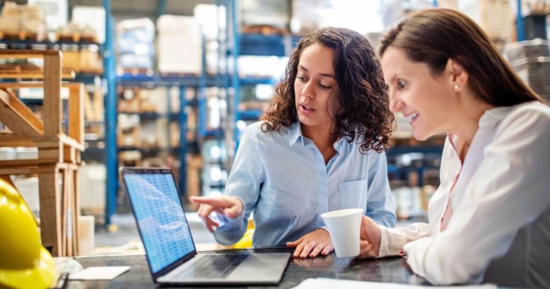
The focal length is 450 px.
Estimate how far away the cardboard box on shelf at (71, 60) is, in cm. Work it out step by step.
Edge pixels: (75, 50), (75, 71)
Physical span ≈ 30.7 cm
Span in the image = 71 - 50 = 21 px
Depth = focal length * physical span / span in the image = 450 * 30.7 / 21 = 657.9 cm
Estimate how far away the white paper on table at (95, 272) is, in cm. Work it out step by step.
Edge pixels: (70, 274), (125, 272)
Physical span ≈ 15.4 cm
Span in the image = sqrt((125 - 70)^2 + (274 - 272)^2) = 55 px
Depth = focal length * physical span / span in the image = 450 * 15.4 / 55 = 126.0 cm
